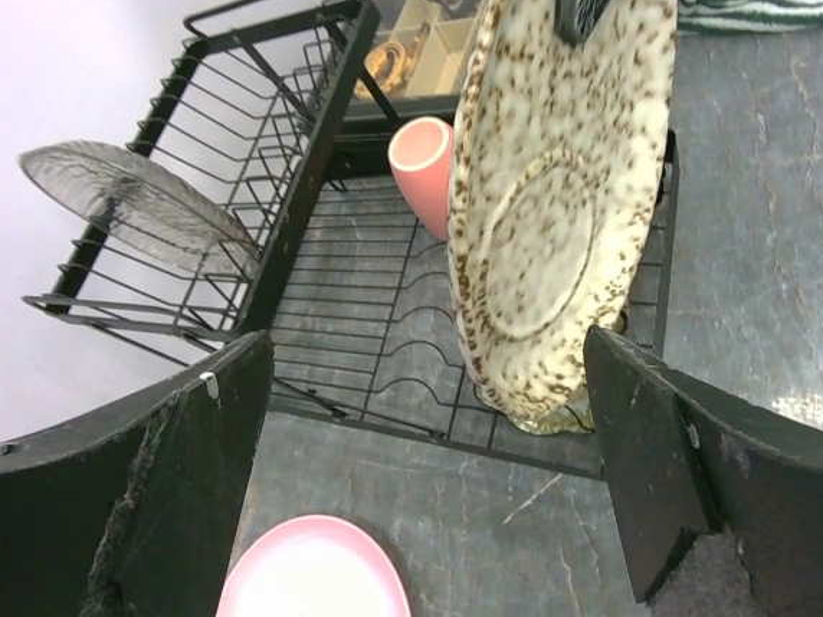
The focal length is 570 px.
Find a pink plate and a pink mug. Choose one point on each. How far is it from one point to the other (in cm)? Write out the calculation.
Pink plate: pixel (315, 565), depth ≈ 48.8 cm
Pink mug: pixel (420, 148), depth ≈ 48.5 cm
Gap across the image ≈ 37.3 cm
Depth gap = 48.8 − 48.5 = 0.3 cm
Straight-line distance = √(gap across the image² + depth gap²) = √(37.3² + 0.3²) = 37.3 cm
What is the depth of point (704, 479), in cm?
8.3
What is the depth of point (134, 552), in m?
0.08
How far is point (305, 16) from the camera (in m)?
0.44
